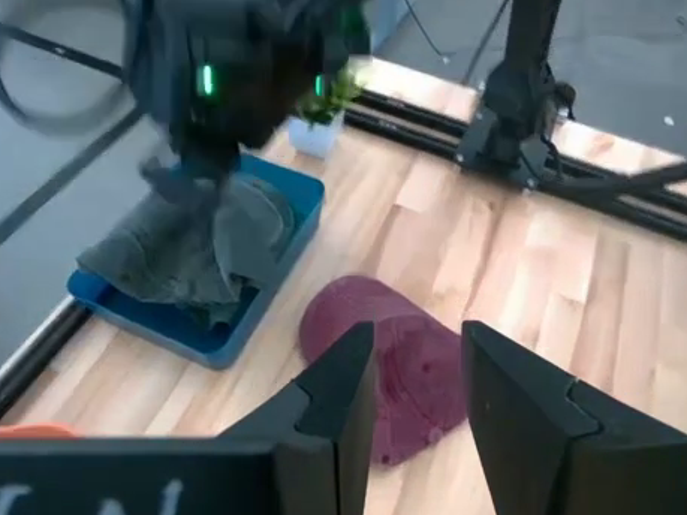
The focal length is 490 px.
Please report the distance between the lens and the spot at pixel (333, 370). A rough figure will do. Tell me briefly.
It's roughly 79 millimeters from the lens.
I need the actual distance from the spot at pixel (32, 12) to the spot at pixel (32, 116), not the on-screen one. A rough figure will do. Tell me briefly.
That's roughly 850 millimeters.
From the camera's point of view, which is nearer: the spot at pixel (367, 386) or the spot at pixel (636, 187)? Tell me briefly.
The spot at pixel (367, 386) is the nearer one.
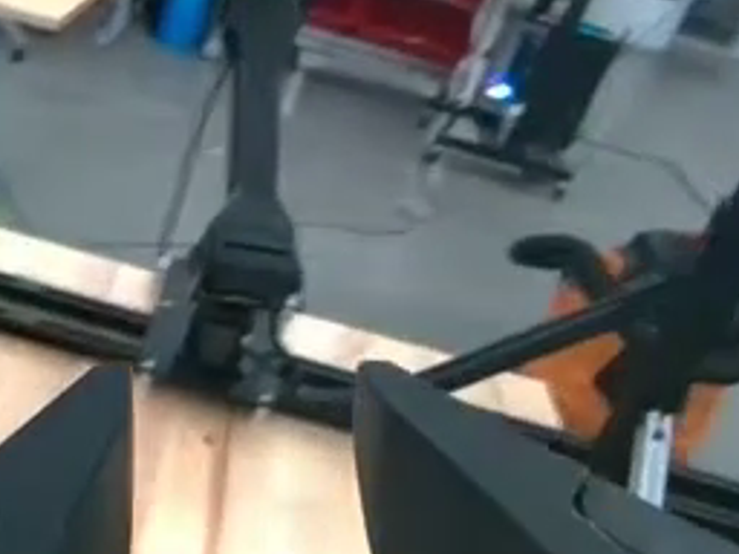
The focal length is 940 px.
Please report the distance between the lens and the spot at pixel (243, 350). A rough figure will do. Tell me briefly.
It's roughly 828 millimeters from the lens.
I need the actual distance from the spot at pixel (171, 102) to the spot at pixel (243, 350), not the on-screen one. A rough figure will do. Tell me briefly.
That's roughly 3411 millimeters.
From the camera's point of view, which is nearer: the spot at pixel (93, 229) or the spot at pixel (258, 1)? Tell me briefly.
The spot at pixel (258, 1) is the nearer one.
